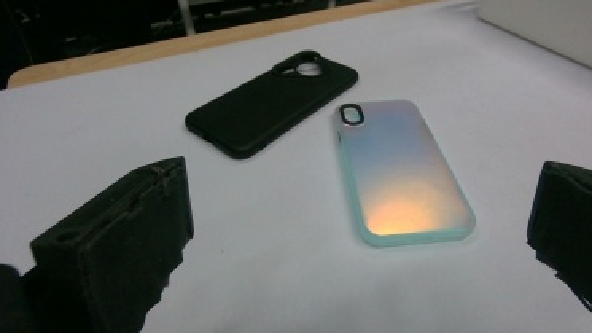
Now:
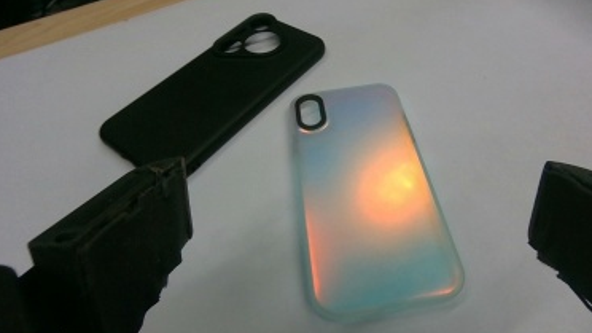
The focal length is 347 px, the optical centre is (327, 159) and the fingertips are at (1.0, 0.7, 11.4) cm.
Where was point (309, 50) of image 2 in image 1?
[347, 76]
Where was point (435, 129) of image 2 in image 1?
[448, 132]
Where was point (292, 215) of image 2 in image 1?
[340, 181]
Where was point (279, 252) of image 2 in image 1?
[331, 203]
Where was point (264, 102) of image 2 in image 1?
[314, 107]
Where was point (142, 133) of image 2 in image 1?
[220, 121]
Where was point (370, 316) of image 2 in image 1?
[403, 244]
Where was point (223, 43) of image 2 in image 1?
[280, 68]
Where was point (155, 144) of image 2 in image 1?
[230, 129]
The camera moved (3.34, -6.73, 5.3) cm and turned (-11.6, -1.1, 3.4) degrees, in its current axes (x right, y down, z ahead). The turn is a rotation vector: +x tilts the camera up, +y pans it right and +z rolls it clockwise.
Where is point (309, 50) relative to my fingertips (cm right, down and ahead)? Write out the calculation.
Same point in image 1: (347, 76)
Lens distortion: small
Without the rotation = (347, 76) rotated by (11.6, 1.1, -3.4) degrees = (348, -5)
Disparity in y = -5 - 50 = -55 px
Pixels from centre = -5 - 159 = -164 px
Depth = (focal length × move down - pixels from centre × move ahead) / disparity = (347 × (-6.73) - (-164) × 5.3) / (-55) = (-2335.31 - (-869.2)) / (-55) = -1466.11 / (-55) = 26.7 cm
Right of the camera = (x - centre x) × depth / focal length = (309 - 327) × 26.7 / 347 = -1.4 cm
Down from the camera = (y - centre y) × depth / focal length = (50 - 159) × 26.7 / 347 = -8.4 cm
From the fingertips = (right, down, depth) - fingertips = (-1.4, -8.4, 26.7) - (1.0, 0.7, 11.4) = (-2.4, -9.1, 15.3) cm
Between the fingers? no
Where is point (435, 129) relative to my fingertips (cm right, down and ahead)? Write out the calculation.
Same point in image 1: (448, 132)
Lens distortion: small
Without the rotation = (448, 132) rotated by (11.6, 1.1, -3.4) degrees = (456, 51)
Disparity in y = 51 - 129 = -78 px
Pixels from centre = 51 - 159 = -108 px
Depth = (focal length × move down - pixels from centre × move ahead) / disparity = (347 × (-6.73) - (-108) × 5.3) / (-78) = (-2335.31 - (-572.4)) / (-78) = -1762.91 / (-78) = 22.6 cm
Right of the camera = (x - centre x) × depth / focal length = (435 - 327) × 22.6 / 347 = 7.0 cm
Down from the camera = (y - centre y) × depth / focal length = (129 - 159) × 22.6 / 347 = -2.0 cm
From the fingertips = (right, down, depth) - fingertips = (7.0, -2.0, 22.6) - (1.0, 0.7, 11.4) = (6.0, -2.7, 11.2) cm
Between the fingers? no
